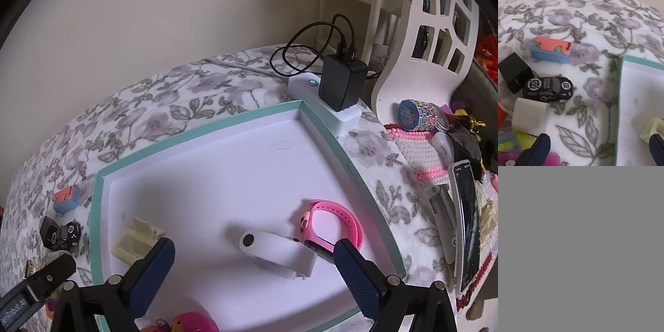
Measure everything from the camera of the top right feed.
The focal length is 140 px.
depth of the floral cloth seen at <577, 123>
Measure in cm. Around 18 centimetres.
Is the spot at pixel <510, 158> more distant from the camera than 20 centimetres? no
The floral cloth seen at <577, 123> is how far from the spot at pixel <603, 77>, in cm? approx 8 centimetres
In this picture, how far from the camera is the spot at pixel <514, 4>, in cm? It's roughly 32 centimetres from the lens.
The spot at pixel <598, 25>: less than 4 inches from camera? no
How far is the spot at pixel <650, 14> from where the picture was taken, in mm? I'd say 334 millimetres.
